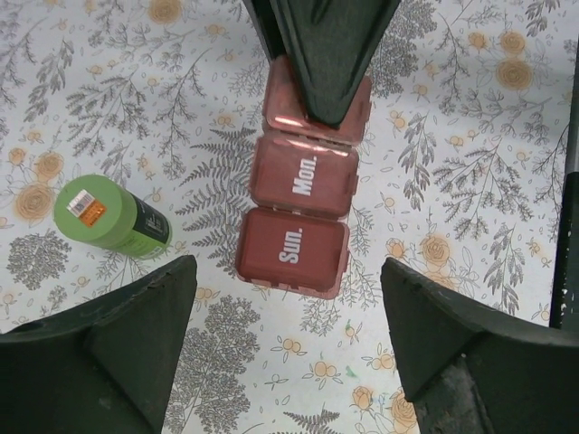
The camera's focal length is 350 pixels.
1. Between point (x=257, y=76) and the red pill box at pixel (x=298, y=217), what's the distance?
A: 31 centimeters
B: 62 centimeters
A
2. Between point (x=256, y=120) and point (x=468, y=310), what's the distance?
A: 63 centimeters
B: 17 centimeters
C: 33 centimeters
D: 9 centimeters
C
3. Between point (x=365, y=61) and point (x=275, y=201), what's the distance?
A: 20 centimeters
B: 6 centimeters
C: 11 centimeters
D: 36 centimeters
B
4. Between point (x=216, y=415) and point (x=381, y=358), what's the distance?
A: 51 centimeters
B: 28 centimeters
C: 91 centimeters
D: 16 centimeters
D
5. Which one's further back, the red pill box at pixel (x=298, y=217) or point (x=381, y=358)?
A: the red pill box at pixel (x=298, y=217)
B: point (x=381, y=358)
B
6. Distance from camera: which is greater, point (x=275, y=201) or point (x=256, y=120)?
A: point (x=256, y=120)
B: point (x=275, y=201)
A
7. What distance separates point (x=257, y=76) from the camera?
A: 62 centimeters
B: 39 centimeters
B
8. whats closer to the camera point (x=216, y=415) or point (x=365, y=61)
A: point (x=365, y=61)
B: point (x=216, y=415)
A
